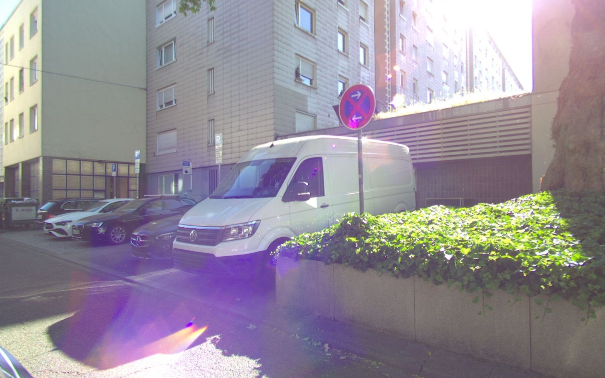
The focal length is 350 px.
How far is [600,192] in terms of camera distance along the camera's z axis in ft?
17.0

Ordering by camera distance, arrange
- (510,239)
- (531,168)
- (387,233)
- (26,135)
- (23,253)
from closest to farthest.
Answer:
(510,239)
(387,233)
(23,253)
(531,168)
(26,135)

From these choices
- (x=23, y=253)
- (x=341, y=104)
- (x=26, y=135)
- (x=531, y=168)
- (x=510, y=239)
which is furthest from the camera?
(x=26, y=135)

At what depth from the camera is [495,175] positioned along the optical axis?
1154cm

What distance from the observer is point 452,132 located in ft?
37.9

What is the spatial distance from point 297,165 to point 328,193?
94 centimetres

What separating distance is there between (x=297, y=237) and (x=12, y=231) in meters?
17.0

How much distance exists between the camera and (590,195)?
5.16 metres

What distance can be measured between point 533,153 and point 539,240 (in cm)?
865

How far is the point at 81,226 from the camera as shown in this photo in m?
10.8

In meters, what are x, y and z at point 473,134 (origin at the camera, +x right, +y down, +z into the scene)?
(5.31, -1.63, 11.15)

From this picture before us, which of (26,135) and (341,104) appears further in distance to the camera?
(26,135)

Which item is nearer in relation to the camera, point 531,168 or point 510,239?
point 510,239

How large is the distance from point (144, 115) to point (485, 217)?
23923 millimetres

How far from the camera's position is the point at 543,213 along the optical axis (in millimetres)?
4909

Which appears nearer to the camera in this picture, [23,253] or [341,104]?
[341,104]

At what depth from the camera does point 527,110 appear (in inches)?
424

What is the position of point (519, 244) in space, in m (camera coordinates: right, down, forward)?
(1.96, 0.48, 3.25)

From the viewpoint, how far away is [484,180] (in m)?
11.7

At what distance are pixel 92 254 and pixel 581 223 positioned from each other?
10.2 metres

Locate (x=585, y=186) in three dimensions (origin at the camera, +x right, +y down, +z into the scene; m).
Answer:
(4.41, -0.04, 5.66)

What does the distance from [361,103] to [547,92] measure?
8.11 m

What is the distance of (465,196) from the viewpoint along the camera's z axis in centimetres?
1211
